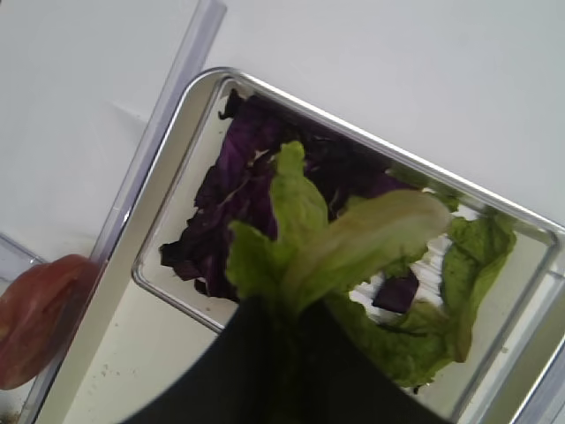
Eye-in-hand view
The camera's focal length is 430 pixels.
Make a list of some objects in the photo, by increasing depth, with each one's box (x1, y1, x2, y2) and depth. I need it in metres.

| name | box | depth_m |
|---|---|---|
| clear plastic tray | [132, 69, 564, 424] | 0.259 |
| red tomato | [0, 254, 95, 390] | 0.263 |

